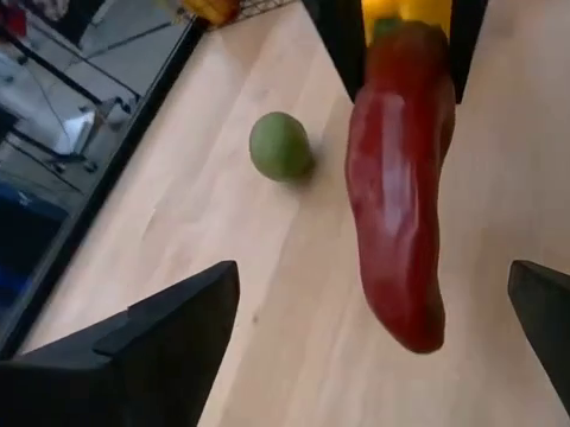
Sliding the camera sideways to get the long red pepper located at (403, 113) out of the shot quickest, which way should it move, right or left?
(A) left
(B) right
-> A
If this photo were flipped vertically, which side of the long red pepper located at (403, 113) would the green round fruit located at (279, 146) appear on, right or left?
(A) right
(B) left
-> B
Which fits the blank to make this true, closer to or farther from: 'the long red pepper located at (403, 113) is ___ the camera than the green round fruit located at (279, 146)'?
(A) closer to
(B) farther from
-> A
